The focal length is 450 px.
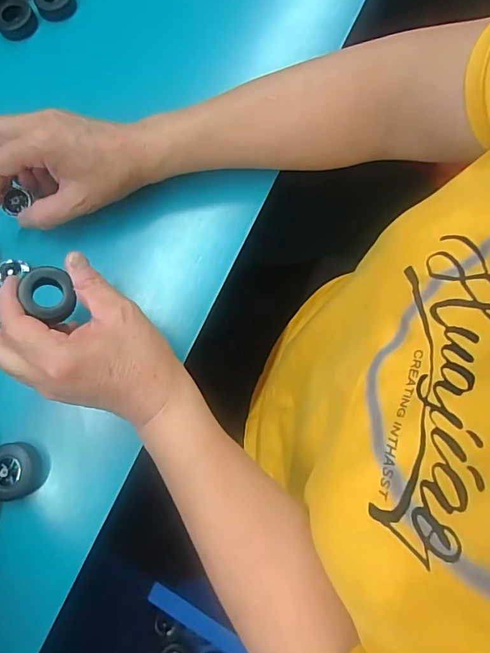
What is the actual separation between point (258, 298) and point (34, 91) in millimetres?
475

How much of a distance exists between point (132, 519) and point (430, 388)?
40.0 centimetres

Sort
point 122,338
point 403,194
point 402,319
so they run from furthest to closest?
1. point 403,194
2. point 122,338
3. point 402,319

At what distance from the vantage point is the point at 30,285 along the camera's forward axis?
28.3 centimetres

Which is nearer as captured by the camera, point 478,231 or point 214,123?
point 478,231

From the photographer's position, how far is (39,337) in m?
0.260

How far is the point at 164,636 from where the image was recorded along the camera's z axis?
1.673 feet

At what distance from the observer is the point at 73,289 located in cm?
28.8

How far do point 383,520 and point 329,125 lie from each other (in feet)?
0.832

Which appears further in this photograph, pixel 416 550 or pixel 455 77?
pixel 455 77

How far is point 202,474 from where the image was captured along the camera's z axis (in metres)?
0.276

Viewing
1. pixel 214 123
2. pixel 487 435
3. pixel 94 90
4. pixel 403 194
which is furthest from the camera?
pixel 94 90

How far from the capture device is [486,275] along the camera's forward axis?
0.202 metres

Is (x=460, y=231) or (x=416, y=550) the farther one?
(x=460, y=231)

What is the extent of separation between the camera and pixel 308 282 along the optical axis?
1.849ft

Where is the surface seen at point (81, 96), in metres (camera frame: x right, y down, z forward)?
(-0.266, -0.375, 0.675)

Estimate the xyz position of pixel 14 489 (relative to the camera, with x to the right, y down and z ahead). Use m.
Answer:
(-0.161, 0.112, 0.309)

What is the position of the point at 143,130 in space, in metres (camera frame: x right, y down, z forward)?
(-0.076, -0.147, 0.316)

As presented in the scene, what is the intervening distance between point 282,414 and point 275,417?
1.4 centimetres

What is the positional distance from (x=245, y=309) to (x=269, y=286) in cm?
4.3

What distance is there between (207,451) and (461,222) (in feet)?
0.626

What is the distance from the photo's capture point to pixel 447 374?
202 mm

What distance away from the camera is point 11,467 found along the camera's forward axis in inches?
12.37
